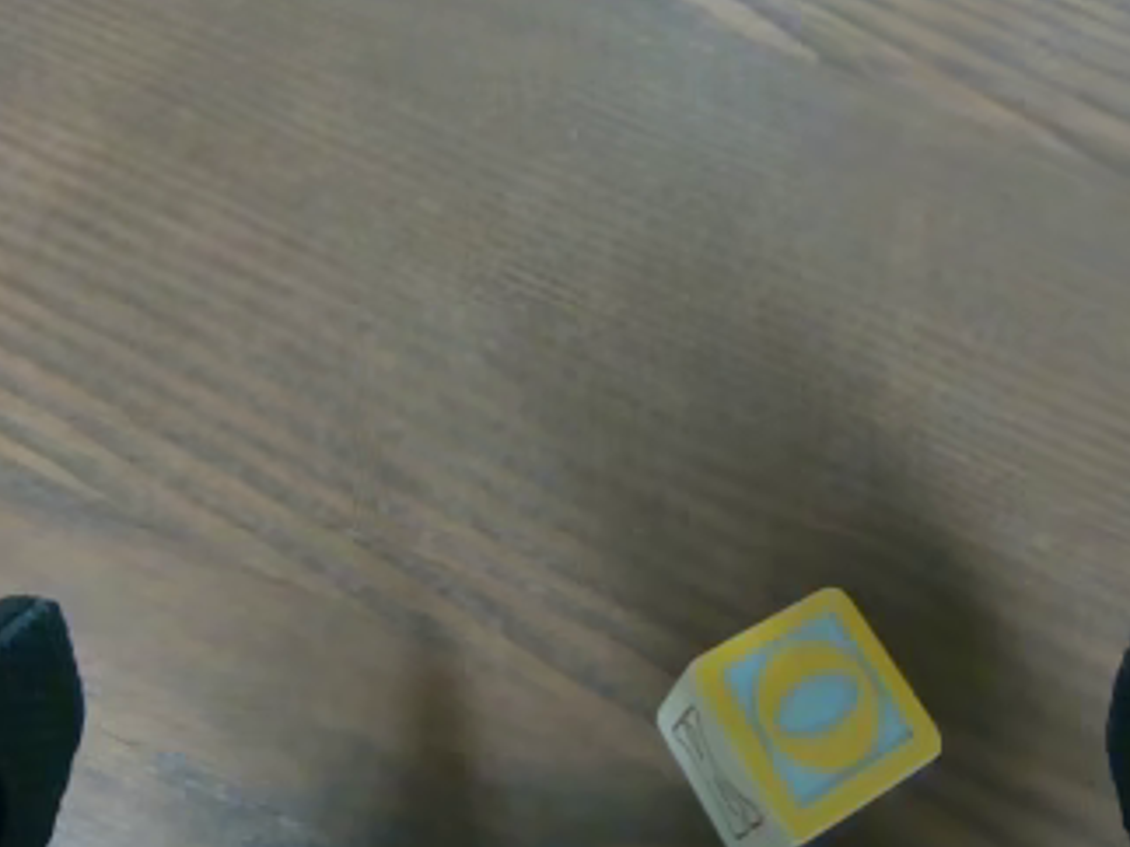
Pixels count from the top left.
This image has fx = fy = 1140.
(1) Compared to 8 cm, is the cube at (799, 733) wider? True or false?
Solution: false
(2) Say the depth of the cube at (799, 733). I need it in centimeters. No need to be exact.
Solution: 17
